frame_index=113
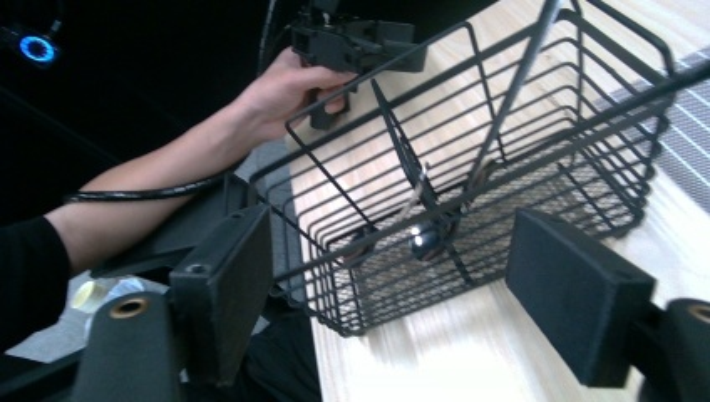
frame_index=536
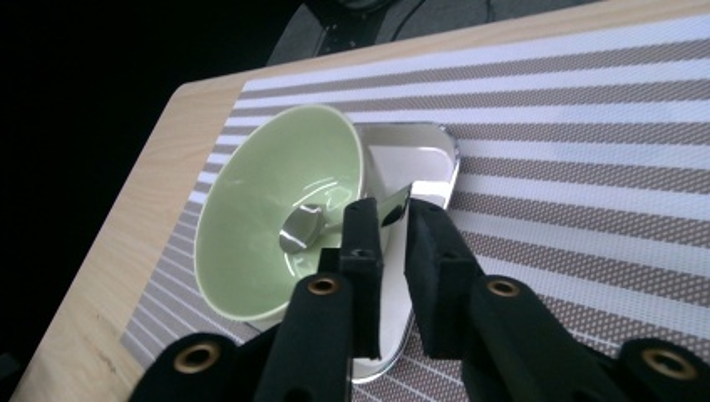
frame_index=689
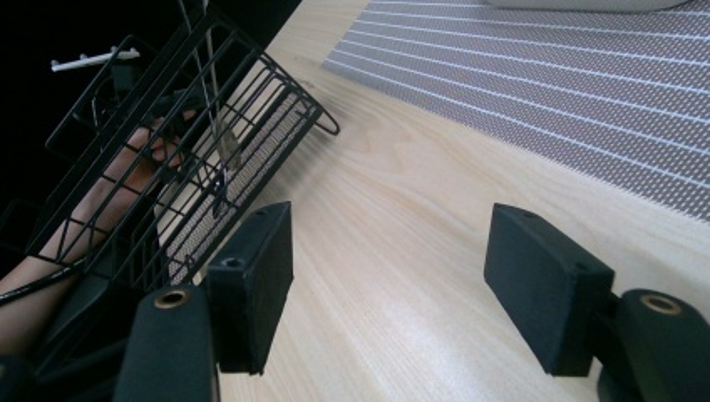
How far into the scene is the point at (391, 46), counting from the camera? about 32.1 cm
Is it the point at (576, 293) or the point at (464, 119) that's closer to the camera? the point at (576, 293)
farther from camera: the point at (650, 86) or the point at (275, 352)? the point at (275, 352)
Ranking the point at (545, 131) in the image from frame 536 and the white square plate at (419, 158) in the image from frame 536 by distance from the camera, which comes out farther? the white square plate at (419, 158) in the image from frame 536
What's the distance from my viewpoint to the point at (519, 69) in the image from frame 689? about 21.7 cm
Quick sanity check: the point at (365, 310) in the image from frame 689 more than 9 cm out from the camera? yes
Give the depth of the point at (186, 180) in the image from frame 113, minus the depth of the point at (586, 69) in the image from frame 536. 18.9 cm
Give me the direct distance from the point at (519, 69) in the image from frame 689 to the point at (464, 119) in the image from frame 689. about 4.3 cm
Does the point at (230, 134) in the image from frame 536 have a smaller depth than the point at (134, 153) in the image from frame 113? yes
